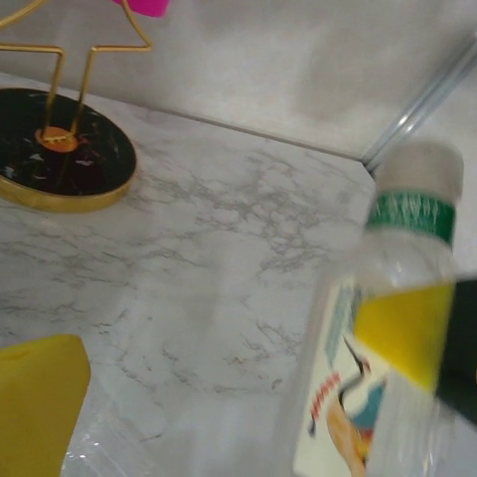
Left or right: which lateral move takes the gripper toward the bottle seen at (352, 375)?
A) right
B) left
A)

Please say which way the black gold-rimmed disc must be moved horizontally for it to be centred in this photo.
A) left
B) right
B)

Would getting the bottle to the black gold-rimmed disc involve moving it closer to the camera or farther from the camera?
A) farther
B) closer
A)

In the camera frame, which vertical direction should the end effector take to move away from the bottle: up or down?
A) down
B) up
B)

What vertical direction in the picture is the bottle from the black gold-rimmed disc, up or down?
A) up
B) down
B)

